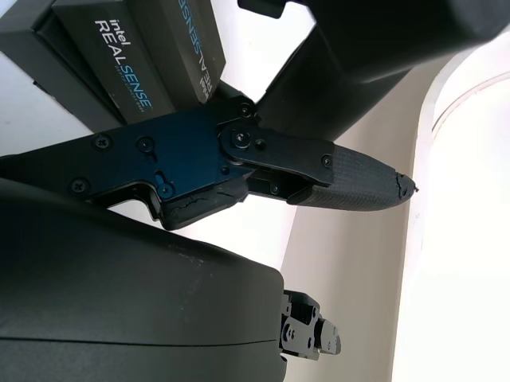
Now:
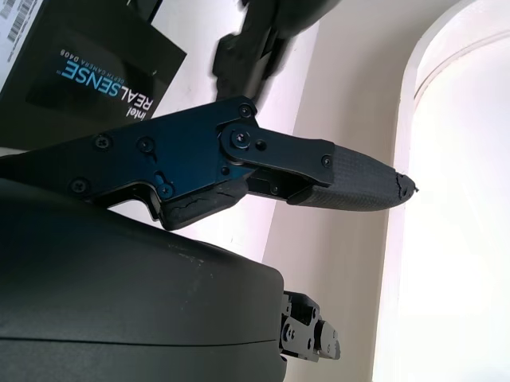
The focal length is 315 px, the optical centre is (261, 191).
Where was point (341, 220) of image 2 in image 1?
[357, 257]
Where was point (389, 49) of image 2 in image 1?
[405, 83]
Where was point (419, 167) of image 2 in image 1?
[438, 203]
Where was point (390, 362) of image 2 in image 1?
out of view
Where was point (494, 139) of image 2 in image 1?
out of view
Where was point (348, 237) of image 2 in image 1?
[365, 275]
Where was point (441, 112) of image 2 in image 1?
[459, 147]
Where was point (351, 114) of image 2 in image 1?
[367, 146]
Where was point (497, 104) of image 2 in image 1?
out of view
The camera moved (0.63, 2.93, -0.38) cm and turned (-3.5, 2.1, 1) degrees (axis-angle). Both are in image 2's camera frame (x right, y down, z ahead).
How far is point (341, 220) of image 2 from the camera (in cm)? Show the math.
In image 1: (357, 257)
Lens distortion: small
With the camera's turn undone = (357, 257) rotated by (3.5, -2.1, -1) degrees = (345, 235)
Parallax in y = 235 - 220 = 15 px
Pixels from centre = 235 - 191 = 44 px
Depth = (focal length × move down - pixels from centre × move ahead) / parallax = (315 × 2.93 - 44 × (-0.38)) / 15 = (922.95 - (-16.72)) / 15 = 939.67 / 15 = 62.6 cm
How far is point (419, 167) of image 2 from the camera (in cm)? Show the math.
In image 1: (438, 203)
Lens distortion: small
With the camera's turn undone = (438, 203) rotated by (3.5, -2.1, -1) degrees = (423, 181)
Parallax in y = 181 - 167 = 14 px
Pixels from centre = 181 - 191 = -10 px
Depth = (focal length × move down - pixels from centre × move ahead) / parallax = (315 × 2.93 - (-10) × (-0.38)) / 14 = (922.95 - 3.8) / 14 = 919.15 / 14 = 65.7 cm
